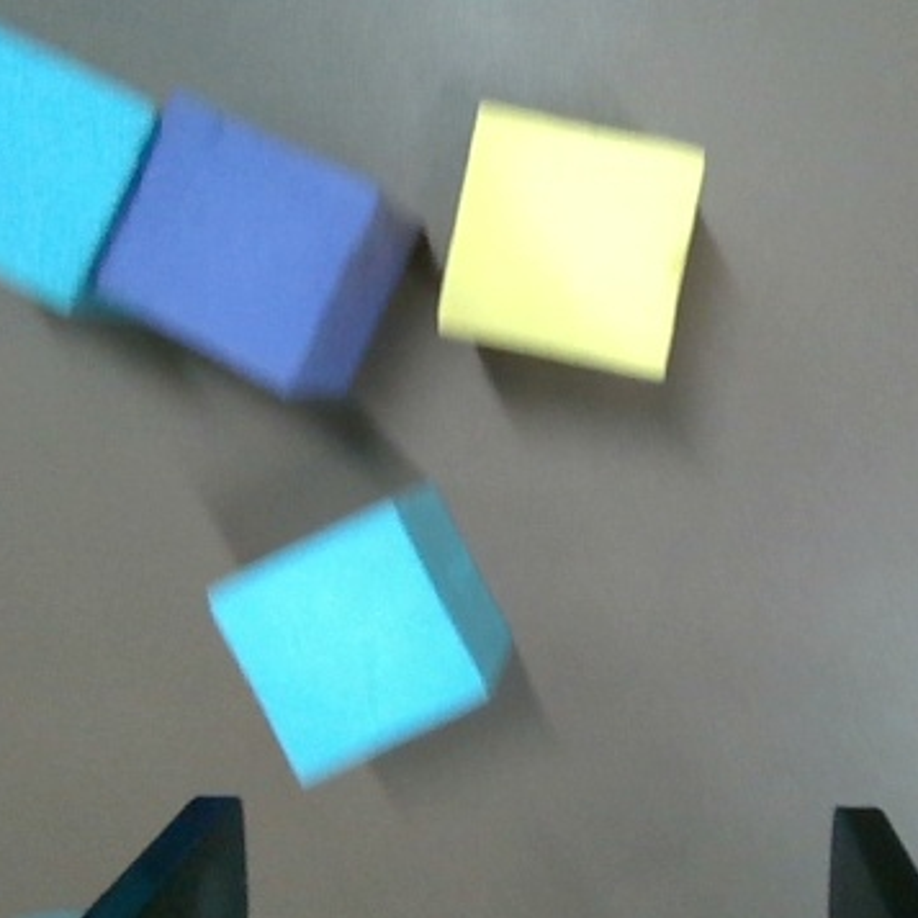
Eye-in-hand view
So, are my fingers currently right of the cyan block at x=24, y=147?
Yes

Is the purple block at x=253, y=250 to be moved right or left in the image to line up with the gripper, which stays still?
Right

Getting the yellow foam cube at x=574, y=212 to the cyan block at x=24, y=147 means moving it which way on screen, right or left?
Left

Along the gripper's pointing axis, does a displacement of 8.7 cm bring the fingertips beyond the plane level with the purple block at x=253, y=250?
No

